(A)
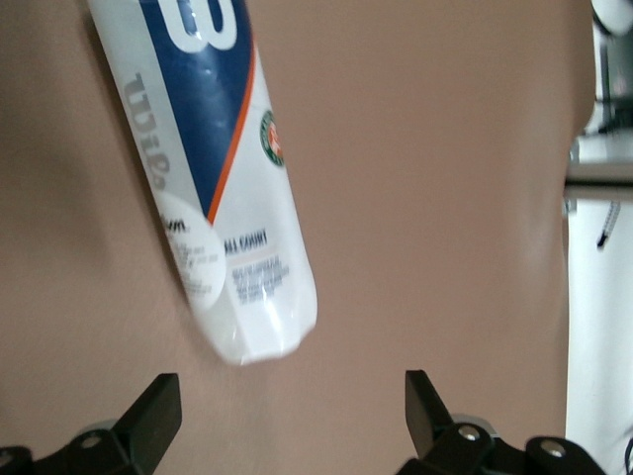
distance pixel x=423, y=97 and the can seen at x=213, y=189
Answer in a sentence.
Pixel x=423, y=97 and the can seen at x=213, y=189 sit about 8.5 in from each other.

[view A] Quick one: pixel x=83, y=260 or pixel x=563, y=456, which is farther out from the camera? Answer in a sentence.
Of pixel x=563, y=456 and pixel x=83, y=260, the more distant from the viewpoint is pixel x=83, y=260.

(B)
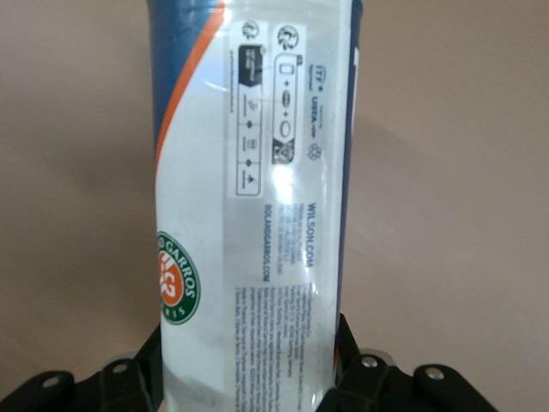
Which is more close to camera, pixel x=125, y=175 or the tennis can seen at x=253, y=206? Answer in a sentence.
Between pixel x=125, y=175 and the tennis can seen at x=253, y=206, the one that comes first in depth is the tennis can seen at x=253, y=206.

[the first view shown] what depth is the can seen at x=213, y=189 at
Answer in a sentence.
Seen from the camera, the can seen at x=213, y=189 lies at a depth of 7.8 in.

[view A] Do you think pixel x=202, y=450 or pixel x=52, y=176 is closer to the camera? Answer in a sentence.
Of pixel x=52, y=176 and pixel x=202, y=450, the one nearer the lens is pixel x=52, y=176.

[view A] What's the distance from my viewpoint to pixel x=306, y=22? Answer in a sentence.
The image puts pixel x=306, y=22 at a depth of 10.6 in.

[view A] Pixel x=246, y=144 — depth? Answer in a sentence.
In camera coordinates, pixel x=246, y=144 has a depth of 7.9 in.

